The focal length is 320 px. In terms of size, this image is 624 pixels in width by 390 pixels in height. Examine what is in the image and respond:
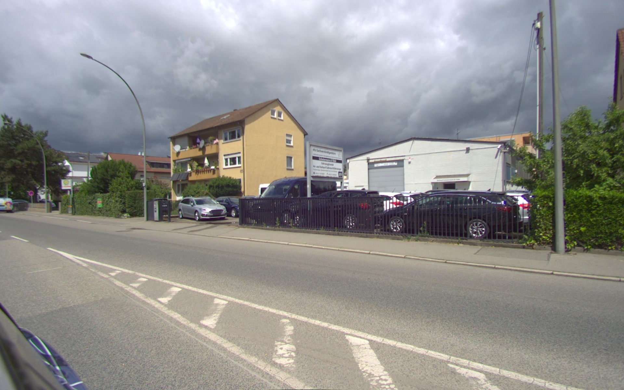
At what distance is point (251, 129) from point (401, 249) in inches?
1099

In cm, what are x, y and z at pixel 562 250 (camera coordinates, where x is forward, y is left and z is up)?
(783, -617, -132)

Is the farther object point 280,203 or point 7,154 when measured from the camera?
point 7,154

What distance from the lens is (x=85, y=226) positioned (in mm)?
20263

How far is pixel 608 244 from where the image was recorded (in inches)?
296

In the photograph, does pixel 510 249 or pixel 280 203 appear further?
pixel 280 203

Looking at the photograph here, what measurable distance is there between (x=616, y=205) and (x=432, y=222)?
165 inches

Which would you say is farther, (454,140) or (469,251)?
(454,140)

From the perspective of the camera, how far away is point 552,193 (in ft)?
26.6

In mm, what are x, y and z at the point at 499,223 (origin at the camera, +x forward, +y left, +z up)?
(9511, -5646, -838)

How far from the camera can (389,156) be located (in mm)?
32799

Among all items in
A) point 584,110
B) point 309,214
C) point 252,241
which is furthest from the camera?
point 309,214

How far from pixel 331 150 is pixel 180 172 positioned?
3132cm

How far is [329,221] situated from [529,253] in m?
6.49

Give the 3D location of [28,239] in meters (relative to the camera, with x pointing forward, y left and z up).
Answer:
(12.83, 11.02, -1.75)

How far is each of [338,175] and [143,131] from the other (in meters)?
14.2

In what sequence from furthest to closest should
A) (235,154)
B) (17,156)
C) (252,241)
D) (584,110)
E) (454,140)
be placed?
(17,156), (235,154), (454,140), (252,241), (584,110)

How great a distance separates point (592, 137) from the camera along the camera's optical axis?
819 cm

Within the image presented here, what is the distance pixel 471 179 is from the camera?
91.8 ft

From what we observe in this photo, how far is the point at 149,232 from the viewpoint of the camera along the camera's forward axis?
52.6 feet

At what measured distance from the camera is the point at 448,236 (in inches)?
383

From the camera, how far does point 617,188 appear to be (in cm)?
772

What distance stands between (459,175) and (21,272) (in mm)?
29591
